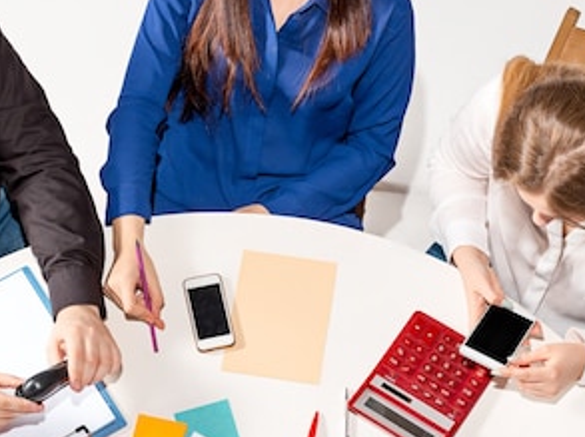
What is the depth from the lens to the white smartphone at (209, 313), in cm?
165.4
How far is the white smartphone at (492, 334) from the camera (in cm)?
163.1
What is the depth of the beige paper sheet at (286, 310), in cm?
167.4
